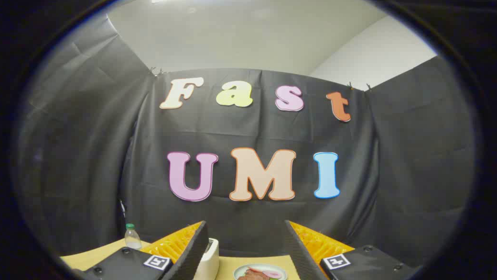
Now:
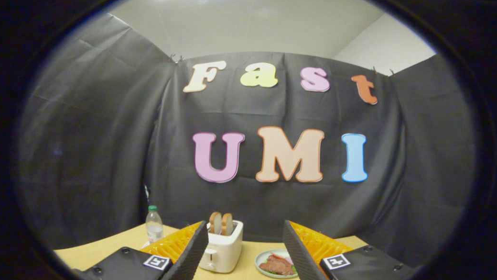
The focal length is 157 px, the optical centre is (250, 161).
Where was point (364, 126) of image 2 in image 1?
[336, 143]
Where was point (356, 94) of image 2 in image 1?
[329, 112]
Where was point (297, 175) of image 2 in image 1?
[269, 194]
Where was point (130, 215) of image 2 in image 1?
[109, 230]
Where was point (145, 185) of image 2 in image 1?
[121, 201]
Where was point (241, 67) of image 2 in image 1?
[218, 84]
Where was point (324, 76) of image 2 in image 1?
[299, 95]
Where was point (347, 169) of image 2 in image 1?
[319, 186]
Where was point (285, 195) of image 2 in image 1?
[258, 212]
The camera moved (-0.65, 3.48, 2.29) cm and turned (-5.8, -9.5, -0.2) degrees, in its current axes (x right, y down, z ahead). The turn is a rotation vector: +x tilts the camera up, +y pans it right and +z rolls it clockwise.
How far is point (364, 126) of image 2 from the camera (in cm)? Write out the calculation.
Same point in image 1: (336, 143)
Lens distortion: too large to triangulate
Depth ≈ 74.6 cm
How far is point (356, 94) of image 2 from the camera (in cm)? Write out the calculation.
Same point in image 1: (329, 112)
Lens distortion: too large to triangulate
Depth ≈ 77.1 cm
